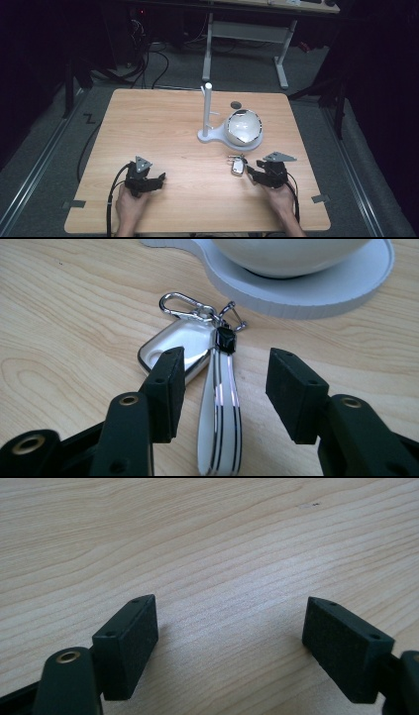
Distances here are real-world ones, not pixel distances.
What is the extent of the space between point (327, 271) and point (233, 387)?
0.133m

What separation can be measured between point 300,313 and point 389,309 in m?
0.074

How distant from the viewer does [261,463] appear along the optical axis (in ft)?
0.395

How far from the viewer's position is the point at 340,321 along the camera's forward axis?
0.167 meters

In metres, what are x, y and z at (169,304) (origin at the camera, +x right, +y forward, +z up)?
(-0.035, 0.190, 0.047)

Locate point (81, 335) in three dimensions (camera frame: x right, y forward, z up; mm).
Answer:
(-107, 179, 18)

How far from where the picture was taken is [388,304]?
0.173 m

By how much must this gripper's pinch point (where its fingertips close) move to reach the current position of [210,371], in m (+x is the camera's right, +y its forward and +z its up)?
(-0.008, 0.022, -0.003)

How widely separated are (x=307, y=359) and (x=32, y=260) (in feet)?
0.999

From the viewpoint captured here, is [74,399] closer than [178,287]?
Yes

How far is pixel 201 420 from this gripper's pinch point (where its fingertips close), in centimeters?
3.8

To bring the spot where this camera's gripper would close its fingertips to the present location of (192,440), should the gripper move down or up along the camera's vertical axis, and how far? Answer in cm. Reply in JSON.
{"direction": "down", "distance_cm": 4.3}

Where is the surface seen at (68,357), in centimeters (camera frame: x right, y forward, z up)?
(-11.1, 16.8, 0.0)

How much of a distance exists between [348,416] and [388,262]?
190 millimetres

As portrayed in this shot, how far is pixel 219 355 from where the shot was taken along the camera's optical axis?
13.8 cm

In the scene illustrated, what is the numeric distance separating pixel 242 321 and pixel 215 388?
0.067 metres

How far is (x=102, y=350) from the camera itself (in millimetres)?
169

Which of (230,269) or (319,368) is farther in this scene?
(230,269)

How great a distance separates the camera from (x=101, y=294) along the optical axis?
20.3 centimetres

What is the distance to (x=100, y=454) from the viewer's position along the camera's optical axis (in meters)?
0.049

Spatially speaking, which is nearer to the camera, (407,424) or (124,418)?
(124,418)

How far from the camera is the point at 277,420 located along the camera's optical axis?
0.432 feet

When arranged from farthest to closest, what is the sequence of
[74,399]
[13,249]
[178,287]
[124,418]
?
[13,249] → [178,287] → [74,399] → [124,418]

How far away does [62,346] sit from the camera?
0.571 feet

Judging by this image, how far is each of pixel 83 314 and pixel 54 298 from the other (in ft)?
0.140

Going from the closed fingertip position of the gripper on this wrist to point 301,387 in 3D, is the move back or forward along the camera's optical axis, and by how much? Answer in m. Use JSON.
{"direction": "back", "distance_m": 0.039}

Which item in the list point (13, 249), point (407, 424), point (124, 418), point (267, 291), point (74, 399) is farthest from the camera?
point (13, 249)
